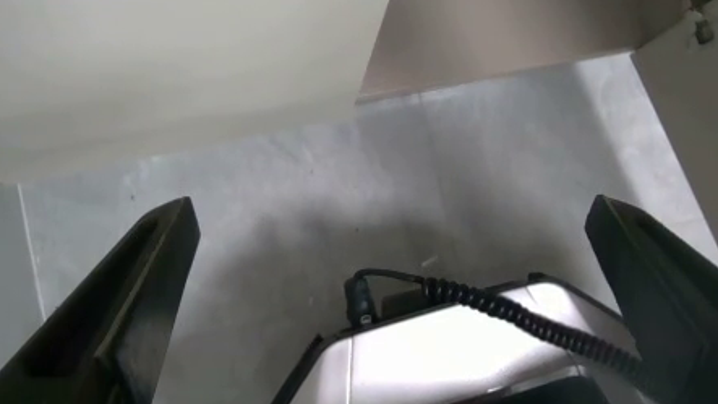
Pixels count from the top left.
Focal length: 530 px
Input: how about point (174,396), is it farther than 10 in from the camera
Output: yes
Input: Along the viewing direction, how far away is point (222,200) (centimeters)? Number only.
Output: 68.1
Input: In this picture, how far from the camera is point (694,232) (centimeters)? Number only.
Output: 78.5
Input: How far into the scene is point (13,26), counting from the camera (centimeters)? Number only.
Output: 28.7
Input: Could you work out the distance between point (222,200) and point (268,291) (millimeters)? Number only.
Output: 133
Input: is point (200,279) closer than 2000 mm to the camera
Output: yes
